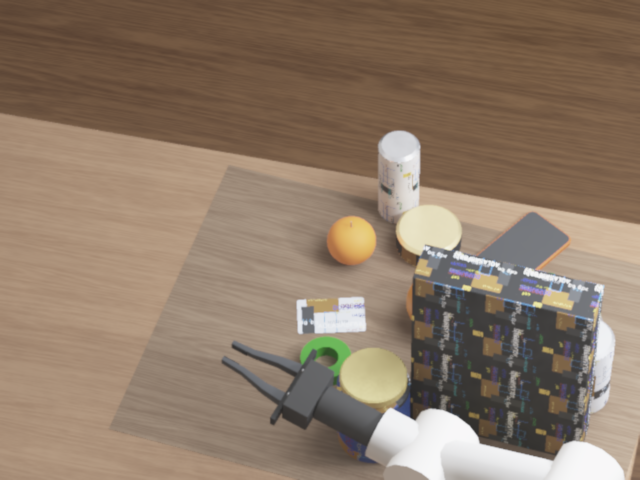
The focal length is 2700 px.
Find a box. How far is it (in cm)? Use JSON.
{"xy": [504, 348], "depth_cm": 318.1}
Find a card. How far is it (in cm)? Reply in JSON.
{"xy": [331, 315], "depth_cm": 345.8}
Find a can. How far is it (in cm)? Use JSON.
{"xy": [398, 174], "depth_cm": 346.6}
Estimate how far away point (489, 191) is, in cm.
454.4
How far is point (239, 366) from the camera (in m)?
3.136
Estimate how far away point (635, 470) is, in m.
4.191
